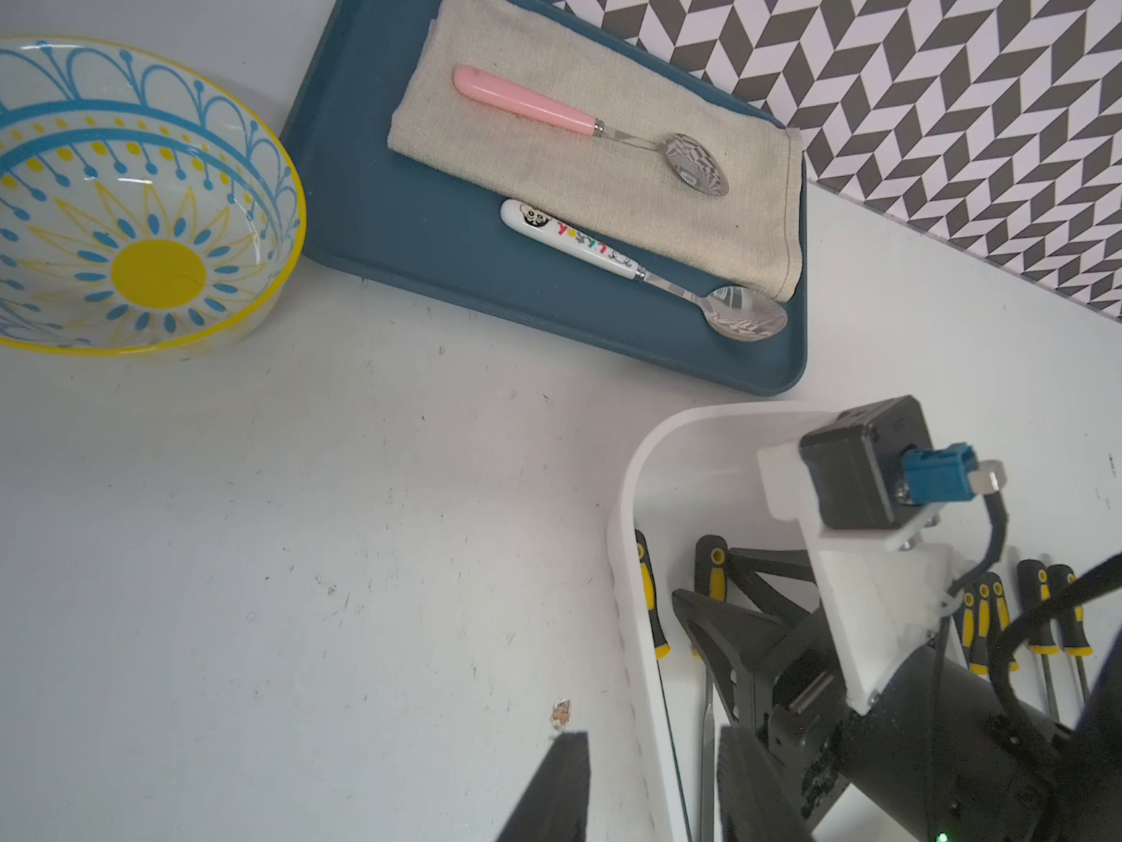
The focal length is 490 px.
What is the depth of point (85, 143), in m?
0.218
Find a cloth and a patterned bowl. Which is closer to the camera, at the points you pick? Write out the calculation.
Cloth: pixel (611, 188), depth: about 32.3 cm
Patterned bowl: pixel (98, 194), depth: about 22.4 cm
Depths: 22.4 < 32.3
Closer: patterned bowl
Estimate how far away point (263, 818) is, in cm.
19.7
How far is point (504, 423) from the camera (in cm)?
27.3
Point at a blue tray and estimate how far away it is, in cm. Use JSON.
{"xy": [374, 194], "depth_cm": 27.9}
